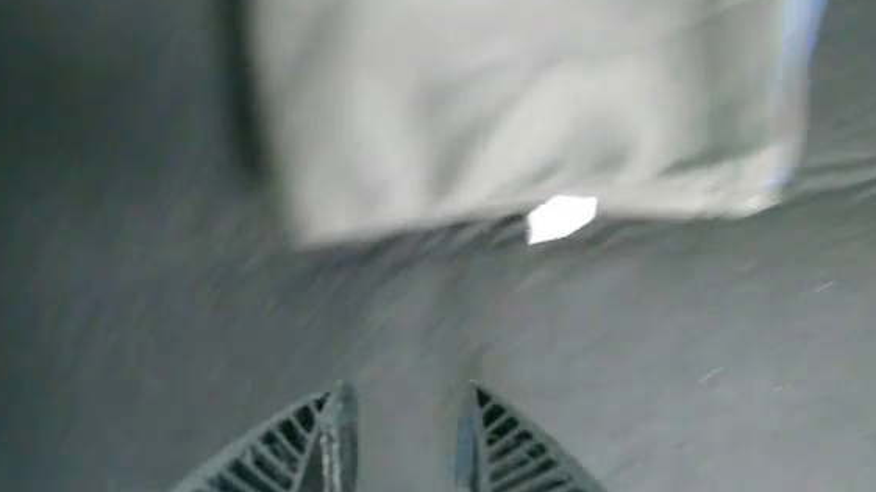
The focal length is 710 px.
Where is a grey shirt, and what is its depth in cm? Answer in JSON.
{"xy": [525, 71], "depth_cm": 23.4}
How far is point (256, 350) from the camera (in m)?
0.273
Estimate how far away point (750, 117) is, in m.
0.238
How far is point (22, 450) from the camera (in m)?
0.279
